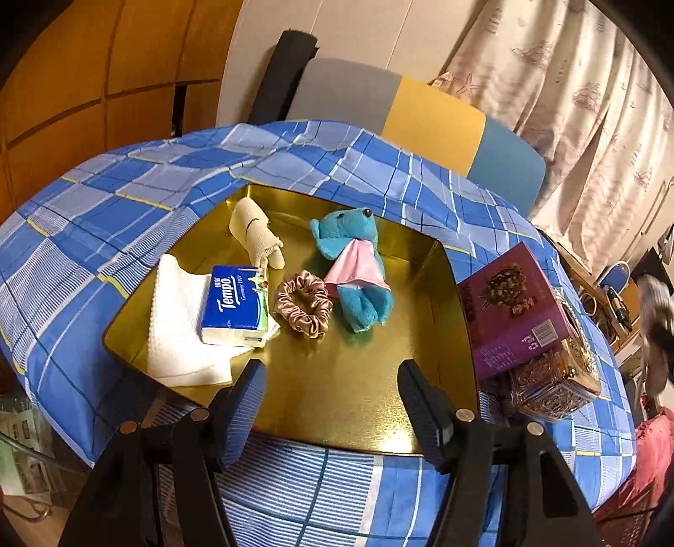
[request] Identify whichever of the blue plush toy at pixel (x=352, y=265) and the white cloth at pixel (x=181, y=333) lies farther from the camera.
[reply] the blue plush toy
[request] Identify whichever of the blue Tempo tissue pack at pixel (x=234, y=303) and the beige bandage roll at pixel (x=253, y=234) lies farther from the camera.
[reply] the beige bandage roll
[request] Identify whichever of the gold tray at pixel (x=350, y=387) and point (x=299, y=240) lies farther from the camera.
[reply] point (x=299, y=240)
[request] Identify whichever of point (x=281, y=443) and the purple box at pixel (x=512, y=312) lies farther from the camera.
[reply] the purple box at pixel (x=512, y=312)
[request] Identify whichever of point (x=208, y=144) and point (x=340, y=276) lies farther from the camera.
[reply] point (x=208, y=144)
[request] Report the depth value at point (x=399, y=424).
[reply] 19.4cm
[request] Along the viewing direction, how far away is point (x=272, y=368)?
[reply] 20.2cm
[request] Quick one: depth of point (x=221, y=275)?
[reply] 21.4cm
